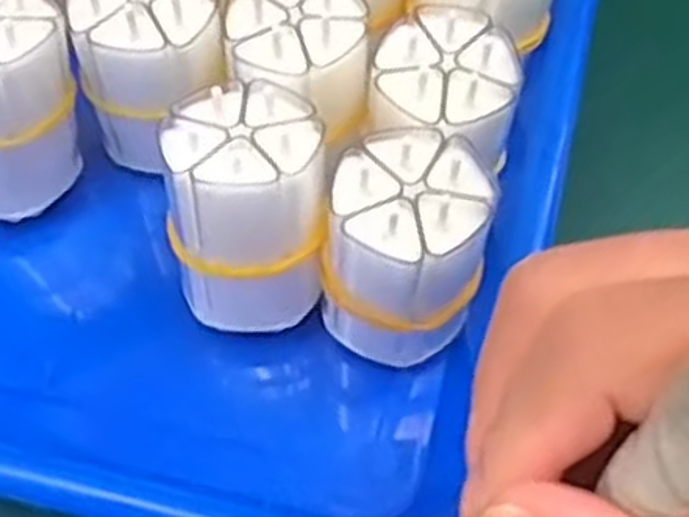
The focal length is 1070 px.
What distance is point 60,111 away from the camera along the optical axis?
0.293 metres

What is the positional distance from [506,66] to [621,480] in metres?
0.136

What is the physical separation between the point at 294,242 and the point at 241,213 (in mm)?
17

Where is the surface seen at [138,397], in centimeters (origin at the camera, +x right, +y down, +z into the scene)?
(-5.5, 3.7, 28.8)

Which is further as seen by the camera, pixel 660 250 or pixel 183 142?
pixel 183 142

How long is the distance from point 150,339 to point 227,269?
0.158ft

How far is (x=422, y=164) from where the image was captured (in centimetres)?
25.8

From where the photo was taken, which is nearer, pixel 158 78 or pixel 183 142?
pixel 183 142

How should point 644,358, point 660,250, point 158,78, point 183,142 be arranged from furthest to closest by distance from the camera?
point 158,78 > point 183,142 > point 660,250 > point 644,358

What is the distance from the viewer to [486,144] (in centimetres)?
26.7

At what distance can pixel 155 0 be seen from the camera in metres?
0.279

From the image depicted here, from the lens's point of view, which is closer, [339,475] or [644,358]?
[644,358]

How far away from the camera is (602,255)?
0.614 ft

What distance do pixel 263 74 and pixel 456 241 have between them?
0.216 feet

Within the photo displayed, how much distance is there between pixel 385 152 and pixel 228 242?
44 millimetres

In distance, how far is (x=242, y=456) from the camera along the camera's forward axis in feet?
0.909

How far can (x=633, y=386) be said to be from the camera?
0.164 m

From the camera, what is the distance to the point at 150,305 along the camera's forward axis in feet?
1.032

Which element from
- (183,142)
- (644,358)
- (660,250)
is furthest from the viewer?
(183,142)

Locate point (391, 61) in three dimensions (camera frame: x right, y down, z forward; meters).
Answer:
(0.012, -0.050, 0.271)

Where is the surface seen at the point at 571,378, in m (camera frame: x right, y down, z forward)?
(0.036, 0.019, 0.169)

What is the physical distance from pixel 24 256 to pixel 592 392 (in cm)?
20.3

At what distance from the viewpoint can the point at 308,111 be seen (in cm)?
26.4
